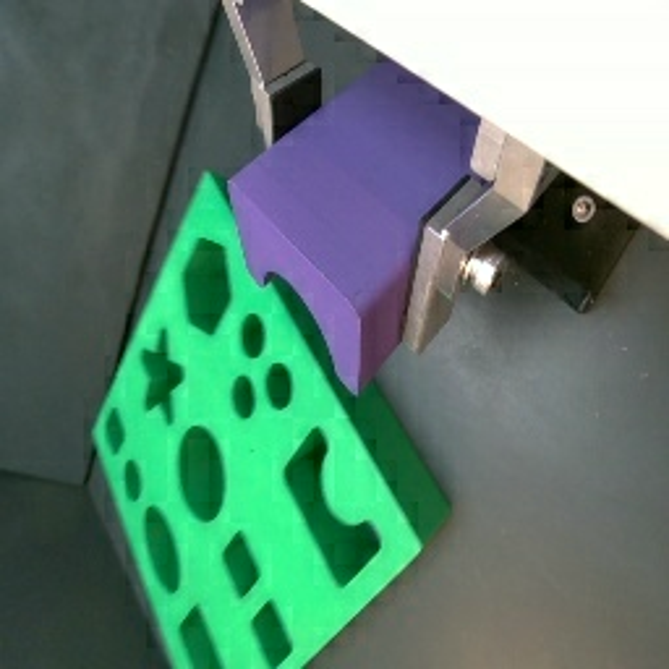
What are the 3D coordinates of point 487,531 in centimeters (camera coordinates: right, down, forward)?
(9.2, 8.4, 23.3)

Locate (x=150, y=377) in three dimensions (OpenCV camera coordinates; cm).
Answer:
(-14.4, 2.5, 33.2)

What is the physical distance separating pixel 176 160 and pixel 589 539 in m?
0.38

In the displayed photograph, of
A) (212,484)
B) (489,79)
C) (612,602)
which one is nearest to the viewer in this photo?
(489,79)

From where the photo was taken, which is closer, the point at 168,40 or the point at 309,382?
the point at 309,382

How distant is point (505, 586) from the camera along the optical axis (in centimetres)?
22.8

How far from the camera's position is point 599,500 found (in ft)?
0.67

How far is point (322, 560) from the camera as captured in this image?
237 mm

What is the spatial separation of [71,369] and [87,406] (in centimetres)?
3.7

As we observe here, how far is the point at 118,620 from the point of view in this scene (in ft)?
1.36

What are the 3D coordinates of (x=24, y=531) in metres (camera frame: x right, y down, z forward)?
(-0.323, 0.156, 0.433)

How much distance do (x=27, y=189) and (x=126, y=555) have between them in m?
0.29

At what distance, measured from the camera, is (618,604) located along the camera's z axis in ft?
0.66

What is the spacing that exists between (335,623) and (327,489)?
5.8cm

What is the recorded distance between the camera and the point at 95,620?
1.337ft

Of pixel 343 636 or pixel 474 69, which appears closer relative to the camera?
pixel 474 69

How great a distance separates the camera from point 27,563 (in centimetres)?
41.6

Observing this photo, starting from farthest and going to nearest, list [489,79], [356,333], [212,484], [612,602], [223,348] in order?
[212,484]
[223,348]
[612,602]
[356,333]
[489,79]

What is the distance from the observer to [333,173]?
0.13m

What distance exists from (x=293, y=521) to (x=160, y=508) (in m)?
0.14

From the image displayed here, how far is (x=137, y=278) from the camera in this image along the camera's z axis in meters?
0.41

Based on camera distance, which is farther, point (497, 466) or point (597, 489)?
point (497, 466)

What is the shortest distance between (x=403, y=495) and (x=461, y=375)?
0.06 metres
